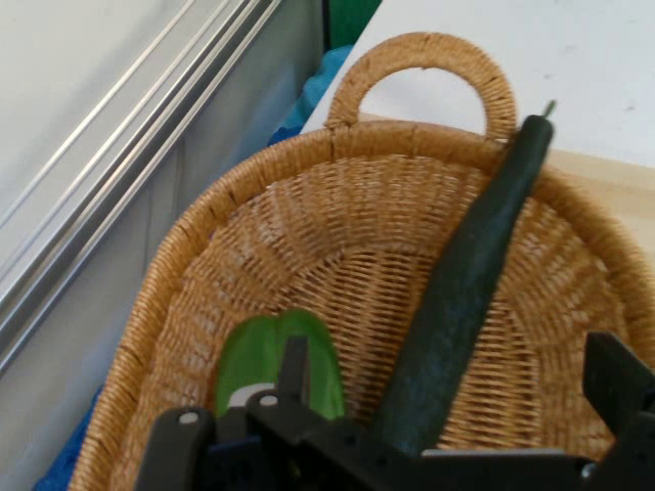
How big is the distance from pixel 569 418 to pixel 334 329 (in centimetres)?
13.9

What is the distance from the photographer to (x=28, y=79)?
50.7 cm

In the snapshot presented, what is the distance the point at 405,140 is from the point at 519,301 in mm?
120

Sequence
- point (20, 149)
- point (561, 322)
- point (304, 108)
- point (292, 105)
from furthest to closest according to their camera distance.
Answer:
point (292, 105), point (304, 108), point (20, 149), point (561, 322)

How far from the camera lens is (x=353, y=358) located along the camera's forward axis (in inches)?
14.42

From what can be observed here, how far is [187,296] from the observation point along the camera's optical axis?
34.6cm

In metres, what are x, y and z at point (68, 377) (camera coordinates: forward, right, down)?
(0.611, -0.254, 0.131)

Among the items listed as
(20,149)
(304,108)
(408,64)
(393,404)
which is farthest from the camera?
(304,108)

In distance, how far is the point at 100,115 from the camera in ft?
1.715

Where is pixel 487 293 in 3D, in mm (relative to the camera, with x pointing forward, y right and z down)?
(317, 82, 25)

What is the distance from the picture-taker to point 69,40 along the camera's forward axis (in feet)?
1.742

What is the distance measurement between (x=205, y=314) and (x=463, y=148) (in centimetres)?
17.8

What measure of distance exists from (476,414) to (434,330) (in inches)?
2.90

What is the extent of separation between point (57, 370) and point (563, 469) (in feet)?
1.894

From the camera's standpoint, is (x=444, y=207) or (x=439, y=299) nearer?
(x=439, y=299)

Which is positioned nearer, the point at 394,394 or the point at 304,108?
the point at 394,394

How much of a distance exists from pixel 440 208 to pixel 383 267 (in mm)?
52

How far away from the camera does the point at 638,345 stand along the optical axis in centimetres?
30.7

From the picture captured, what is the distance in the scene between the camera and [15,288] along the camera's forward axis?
44.4 cm

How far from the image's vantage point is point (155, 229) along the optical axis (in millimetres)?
695

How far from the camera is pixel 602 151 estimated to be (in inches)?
17.85

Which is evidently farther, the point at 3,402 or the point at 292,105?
the point at 292,105

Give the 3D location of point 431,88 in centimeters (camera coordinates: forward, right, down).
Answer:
(49.2, 8.2, -12.4)
